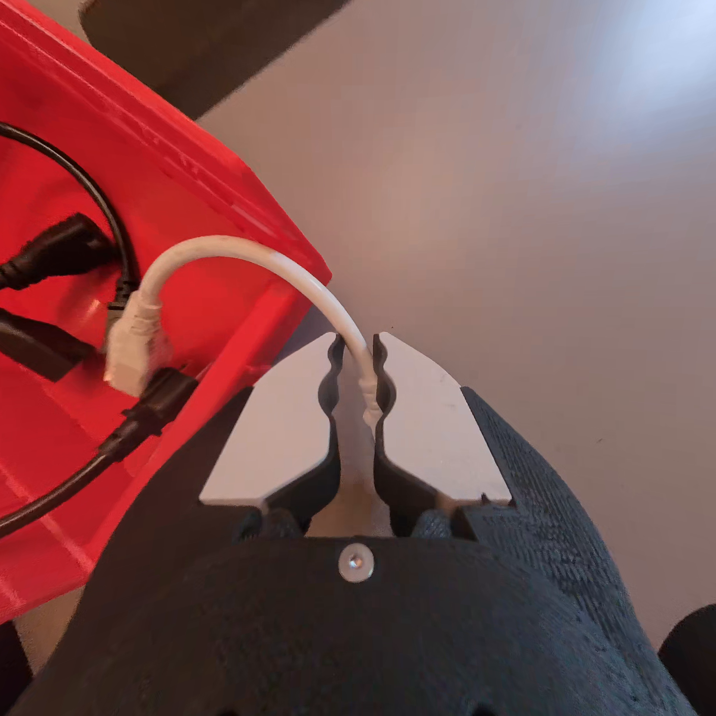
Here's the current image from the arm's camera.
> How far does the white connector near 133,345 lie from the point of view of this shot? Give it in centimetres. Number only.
15.4
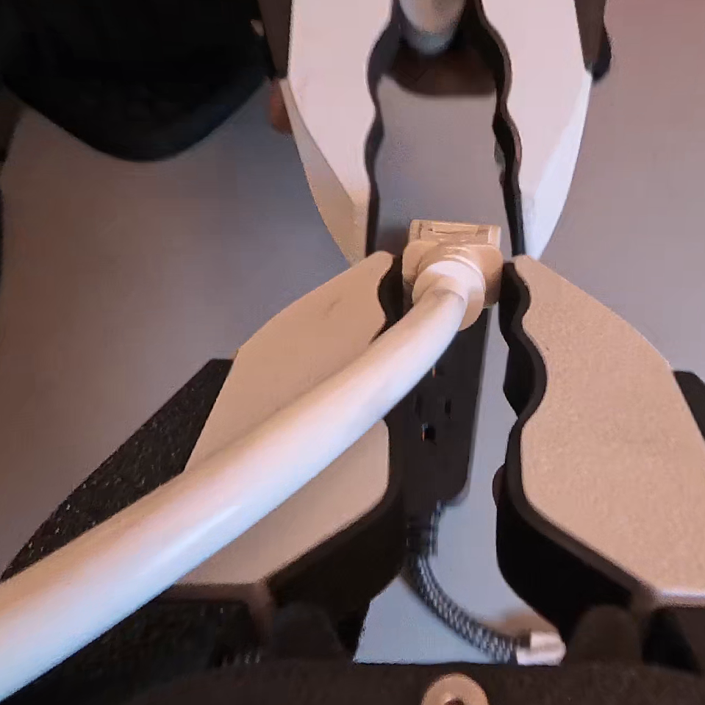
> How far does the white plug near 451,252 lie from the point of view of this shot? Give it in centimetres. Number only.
12.1
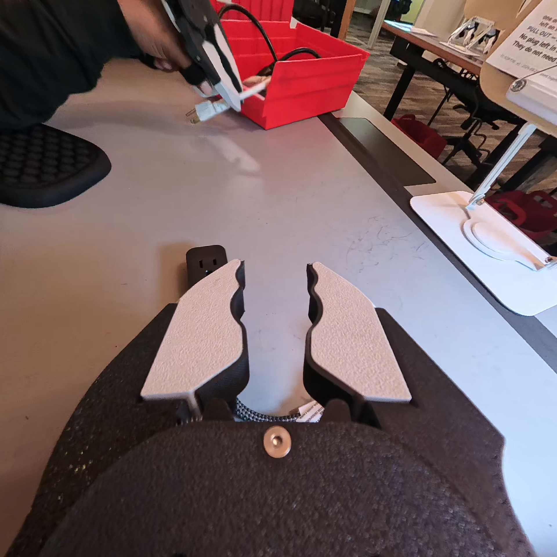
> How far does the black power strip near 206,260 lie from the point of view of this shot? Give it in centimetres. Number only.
22.4
